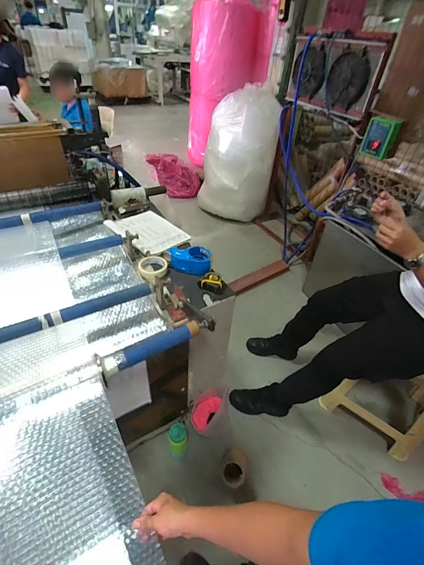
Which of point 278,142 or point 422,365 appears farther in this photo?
point 278,142

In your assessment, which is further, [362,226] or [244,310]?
[244,310]

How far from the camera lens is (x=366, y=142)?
1.671 meters

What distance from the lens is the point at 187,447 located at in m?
1.175

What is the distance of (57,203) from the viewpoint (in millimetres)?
1177

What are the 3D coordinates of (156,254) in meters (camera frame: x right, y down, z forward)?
(-0.196, -0.099, 1.026)

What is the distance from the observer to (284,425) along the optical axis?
1.367m

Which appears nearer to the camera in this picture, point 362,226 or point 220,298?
point 220,298

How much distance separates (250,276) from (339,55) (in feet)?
4.710

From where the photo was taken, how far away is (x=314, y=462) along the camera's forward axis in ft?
4.142

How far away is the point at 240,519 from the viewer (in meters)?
0.422

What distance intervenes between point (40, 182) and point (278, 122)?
170.2 cm

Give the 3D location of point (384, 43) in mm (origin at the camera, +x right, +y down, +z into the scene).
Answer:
(886, -1231, 1490)

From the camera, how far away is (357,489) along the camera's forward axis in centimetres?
120.4

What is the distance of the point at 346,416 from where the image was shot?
55.12 inches

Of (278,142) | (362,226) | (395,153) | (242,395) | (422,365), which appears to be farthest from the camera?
(278,142)

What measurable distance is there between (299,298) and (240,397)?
91.0 centimetres

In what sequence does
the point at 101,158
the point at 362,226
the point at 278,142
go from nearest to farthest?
the point at 101,158 < the point at 362,226 < the point at 278,142

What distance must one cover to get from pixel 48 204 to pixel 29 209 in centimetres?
8.4

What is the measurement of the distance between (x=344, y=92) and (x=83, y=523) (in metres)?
2.255

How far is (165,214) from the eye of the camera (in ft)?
7.473

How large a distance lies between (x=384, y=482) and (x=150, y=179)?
2.075 m

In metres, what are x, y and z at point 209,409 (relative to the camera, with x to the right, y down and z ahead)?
(-0.010, 0.538, 1.228)
